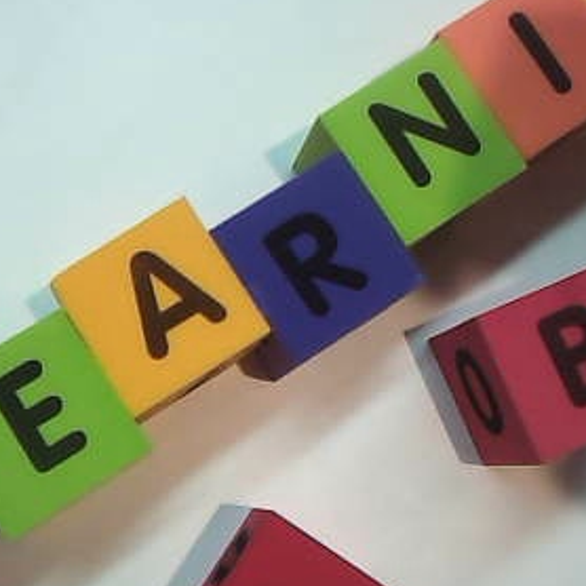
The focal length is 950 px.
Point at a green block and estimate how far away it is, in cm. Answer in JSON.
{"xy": [420, 135], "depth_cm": 30.6}
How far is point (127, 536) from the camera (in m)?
0.326
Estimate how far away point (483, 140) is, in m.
0.308
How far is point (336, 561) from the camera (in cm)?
28.4
